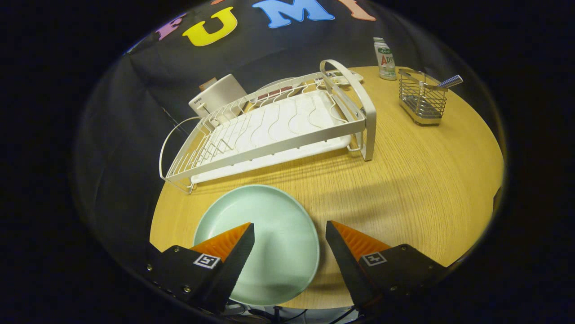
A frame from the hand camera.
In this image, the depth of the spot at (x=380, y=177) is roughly 16.2 cm.
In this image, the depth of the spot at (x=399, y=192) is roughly 14.0 cm.
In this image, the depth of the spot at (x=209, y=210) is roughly 20.2 cm.
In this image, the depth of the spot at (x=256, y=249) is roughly 15.6 cm.
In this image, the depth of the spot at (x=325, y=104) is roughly 30.9 cm.
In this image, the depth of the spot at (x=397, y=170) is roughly 15.8 cm.
